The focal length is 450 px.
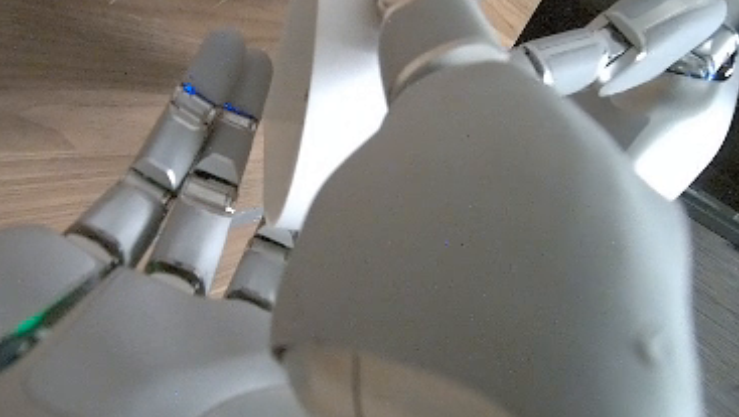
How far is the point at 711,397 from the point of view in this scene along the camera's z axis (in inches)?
80.32

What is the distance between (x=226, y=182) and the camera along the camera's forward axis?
4.67 inches

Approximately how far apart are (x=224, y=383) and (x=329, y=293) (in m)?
0.019

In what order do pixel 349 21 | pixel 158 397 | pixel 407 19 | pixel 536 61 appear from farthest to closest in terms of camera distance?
pixel 536 61, pixel 349 21, pixel 407 19, pixel 158 397

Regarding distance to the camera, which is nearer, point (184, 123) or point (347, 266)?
point (347, 266)

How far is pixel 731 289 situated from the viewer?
1970 mm

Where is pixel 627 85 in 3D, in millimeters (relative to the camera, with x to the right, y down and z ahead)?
(107, -49, 217)

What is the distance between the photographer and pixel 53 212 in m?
0.255

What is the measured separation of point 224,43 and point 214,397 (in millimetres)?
103

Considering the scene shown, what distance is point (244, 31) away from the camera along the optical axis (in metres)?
0.303

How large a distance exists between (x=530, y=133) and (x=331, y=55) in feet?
0.223

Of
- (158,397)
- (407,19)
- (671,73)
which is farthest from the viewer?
(671,73)

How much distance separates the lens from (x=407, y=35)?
93 millimetres

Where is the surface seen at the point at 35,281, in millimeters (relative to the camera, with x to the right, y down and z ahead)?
(-54, 11, 64)

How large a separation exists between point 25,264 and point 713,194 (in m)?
2.248

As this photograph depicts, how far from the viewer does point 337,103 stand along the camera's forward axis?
0.407 ft

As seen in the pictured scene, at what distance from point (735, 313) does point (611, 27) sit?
2.203m

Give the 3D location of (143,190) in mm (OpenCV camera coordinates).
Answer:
(-56, -4, 102)

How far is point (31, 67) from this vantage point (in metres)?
0.199

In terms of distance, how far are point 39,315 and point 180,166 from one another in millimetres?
57

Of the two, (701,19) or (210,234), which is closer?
(210,234)

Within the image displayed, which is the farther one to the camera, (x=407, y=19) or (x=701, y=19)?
(x=701, y=19)

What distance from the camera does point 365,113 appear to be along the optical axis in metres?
0.126
